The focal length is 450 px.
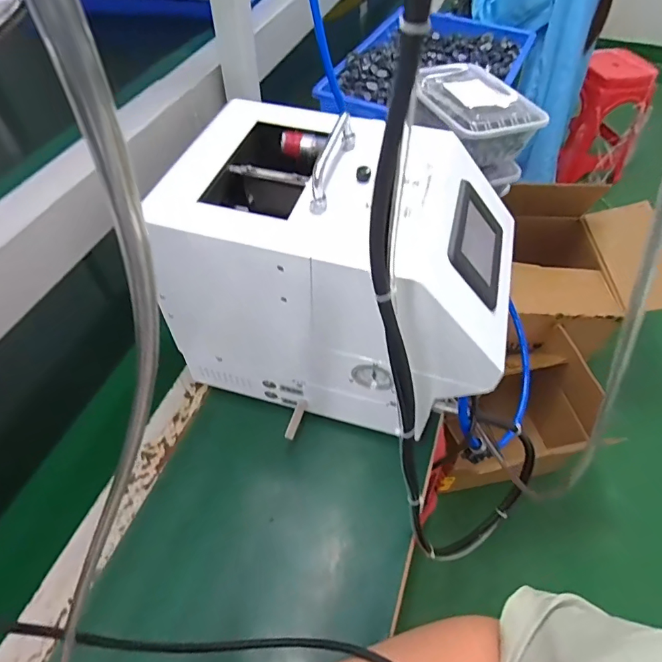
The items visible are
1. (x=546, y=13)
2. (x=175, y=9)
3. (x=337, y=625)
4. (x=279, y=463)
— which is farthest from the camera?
(x=546, y=13)

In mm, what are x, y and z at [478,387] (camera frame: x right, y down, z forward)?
(138, 53, 424)

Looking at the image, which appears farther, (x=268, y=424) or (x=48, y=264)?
(x=268, y=424)

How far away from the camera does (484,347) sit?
37.9cm

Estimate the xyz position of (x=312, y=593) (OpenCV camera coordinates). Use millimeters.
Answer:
(-19, 265, 455)

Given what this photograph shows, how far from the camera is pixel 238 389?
565mm

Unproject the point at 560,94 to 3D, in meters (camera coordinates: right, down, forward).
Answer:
(0.669, -0.691, 1.315)

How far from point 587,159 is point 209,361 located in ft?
6.385

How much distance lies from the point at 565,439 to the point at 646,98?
1.322 m

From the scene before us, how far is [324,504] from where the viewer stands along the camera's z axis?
512 mm

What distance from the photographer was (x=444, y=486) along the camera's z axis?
116.6 centimetres

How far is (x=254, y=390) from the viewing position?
552 mm

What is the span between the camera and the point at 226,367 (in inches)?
20.82

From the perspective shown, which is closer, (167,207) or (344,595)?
(167,207)

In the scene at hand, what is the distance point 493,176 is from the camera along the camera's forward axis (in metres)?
0.700

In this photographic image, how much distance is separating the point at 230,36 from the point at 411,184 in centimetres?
25.7

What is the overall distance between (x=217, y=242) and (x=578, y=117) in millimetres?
1901

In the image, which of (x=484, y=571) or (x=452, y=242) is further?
(x=484, y=571)

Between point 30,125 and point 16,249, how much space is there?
0.523m

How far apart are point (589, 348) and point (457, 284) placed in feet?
3.092

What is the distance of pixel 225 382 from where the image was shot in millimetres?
561

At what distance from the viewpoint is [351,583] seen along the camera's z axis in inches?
18.13

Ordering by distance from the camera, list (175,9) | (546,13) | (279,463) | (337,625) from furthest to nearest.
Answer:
(546,13) → (175,9) → (279,463) → (337,625)
